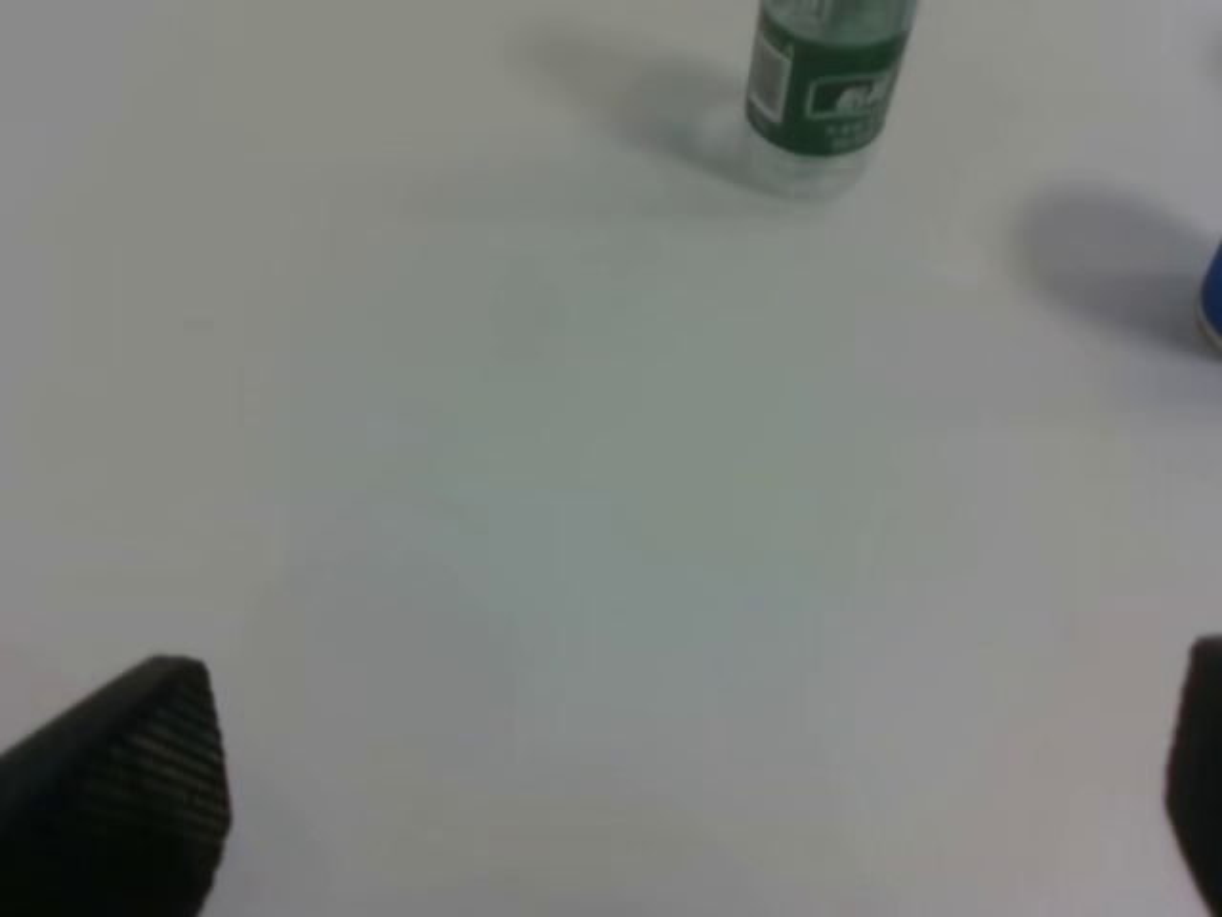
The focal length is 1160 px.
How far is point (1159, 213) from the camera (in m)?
0.451
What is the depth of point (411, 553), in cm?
34.6
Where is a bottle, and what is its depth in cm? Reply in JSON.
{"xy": [829, 56], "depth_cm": 38.9}
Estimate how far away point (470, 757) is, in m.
0.305
